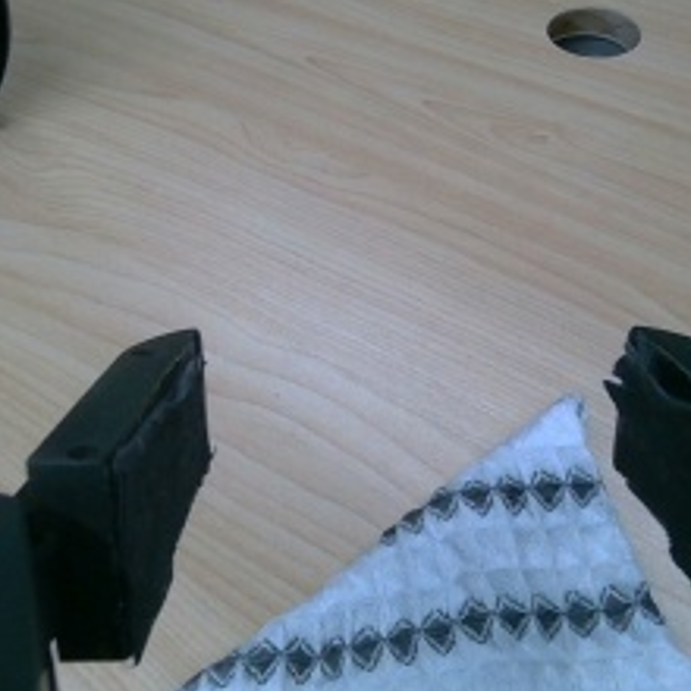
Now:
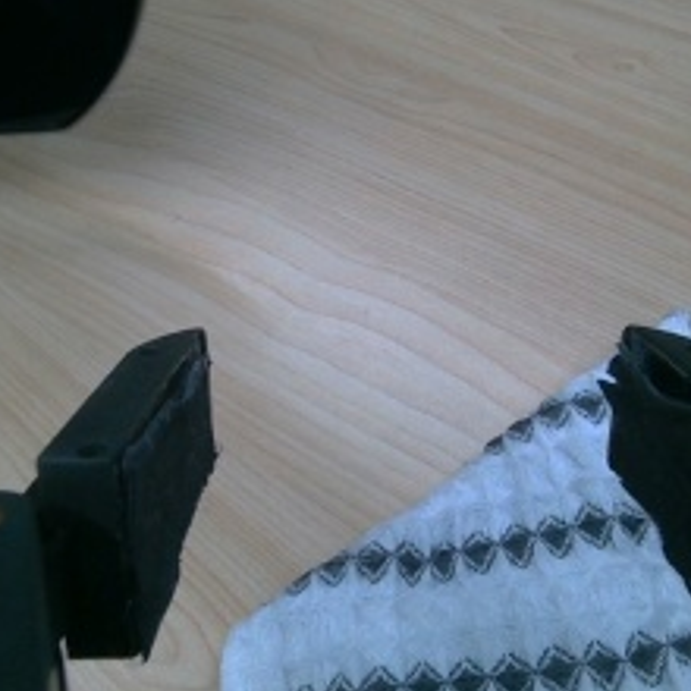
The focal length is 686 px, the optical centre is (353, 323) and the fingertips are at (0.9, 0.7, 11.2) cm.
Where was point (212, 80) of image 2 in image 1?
[139, 158]
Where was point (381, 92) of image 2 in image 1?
[302, 168]
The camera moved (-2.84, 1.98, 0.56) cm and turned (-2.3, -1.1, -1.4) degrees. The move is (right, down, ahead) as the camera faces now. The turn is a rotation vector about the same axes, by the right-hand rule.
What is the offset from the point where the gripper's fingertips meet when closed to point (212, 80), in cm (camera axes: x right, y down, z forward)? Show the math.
Match in image 1: (139, 158)
Lens distortion: small
Without the rotation = (139, 158) rotated by (2.3, 1.1, 1.4) degrees = (156, 125)
Disparity in x = 156 - 212 = -56 px
Pixels from centre = 156 - 353 = -197 px
Depth = (focal length × move right - pixels from centre × move ahead) / disparity = (686 × (-2.84) - (-197) × 0.56) / (-56) = (-1948.24 - (-110.32)) / (-56) = -1837.92 / (-56) = 32.8 cm
Right of the camera ≈ -6.8 cm
Down from the camera ≈ -11.8 cm
Offset = (right, down, depth) - fingertips = (-6.8, -11.8, 32.8) - (0.9, 0.7, 11.2) = (-7.7, -12.5, 21.6) cm
Between the fingers? no
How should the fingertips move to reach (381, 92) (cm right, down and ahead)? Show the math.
Match in image 1: (302, 168)
Lens distortion: small
Without the rotation = (302, 168) rotated by (2.3, 1.1, 1.4) degrees = (319, 138)
Disparity in x = 319 - 381 = -62 px
Pixels from centre = 319 - 353 = -34 px
Depth = (focal length × move right - pixels from centre × move ahead) / disparity = (686 × (-2.84) - (-34) × 0.56) / (-62) = (-1948.24 - (-19.04)) / (-62) = -1929.2 / (-62) = 31.1 cm
Right of the camera = (x - centre x) × depth / focal length = (381 - 353) × 31.1 / 686 = 1.3 cm
Down from the camera = (y - centre y) × depth / focal length = (92 - 323) × 31.1 / 686 = -10.5 cm
Offset = (right, down, depth) - fingertips = (1.3, -10.5, 31.1) - (0.9, 0.7, 11.2) = (0.4, -11.2, 19.9) cm
Between the fingers? no
